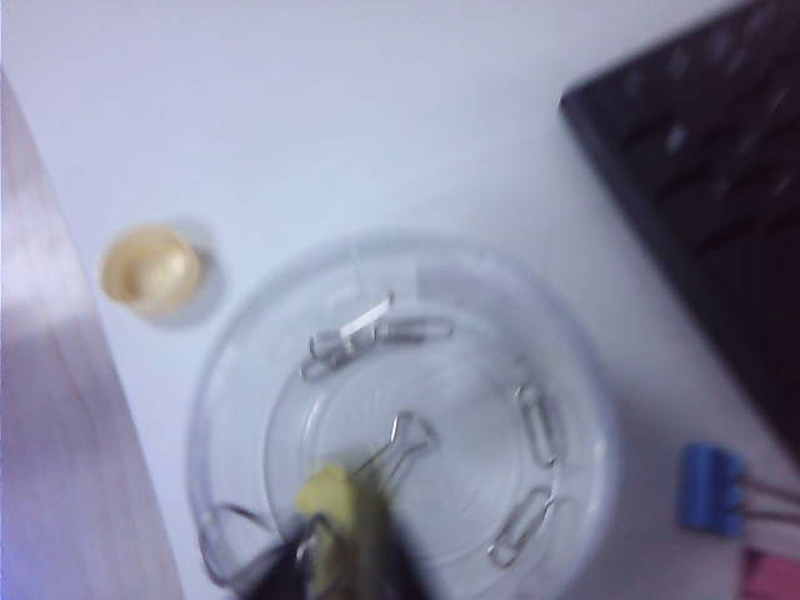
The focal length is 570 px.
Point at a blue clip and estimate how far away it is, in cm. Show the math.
Pixel: (713, 471)
Edge pixels: (709, 532), (715, 447)
Apparent size = √((715 - 709)² + (532 - 447)²) = 85 px
Physical size ≈ 2.5 cm
Depth = focal length × physical size / apparent size = 570 × 2.5 / 85 = 16.8 cm
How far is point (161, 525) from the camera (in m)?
0.193
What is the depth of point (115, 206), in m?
0.227
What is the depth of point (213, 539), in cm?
18.3
